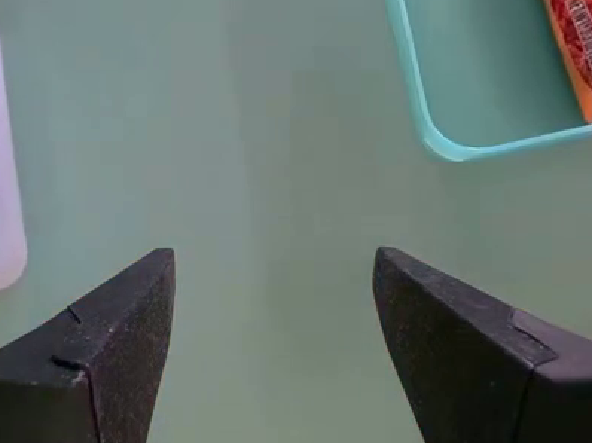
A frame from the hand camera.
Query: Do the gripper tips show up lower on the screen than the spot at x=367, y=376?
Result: No.
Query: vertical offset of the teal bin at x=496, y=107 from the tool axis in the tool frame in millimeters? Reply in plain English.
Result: Roughly 12 mm up.
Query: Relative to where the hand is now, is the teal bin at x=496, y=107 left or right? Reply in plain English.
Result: Confirmed: right.
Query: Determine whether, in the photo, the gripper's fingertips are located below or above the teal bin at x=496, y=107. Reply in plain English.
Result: In the photo, the gripper's fingertips are below the teal bin at x=496, y=107.
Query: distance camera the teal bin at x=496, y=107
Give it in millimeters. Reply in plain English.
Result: Close to 236 mm.
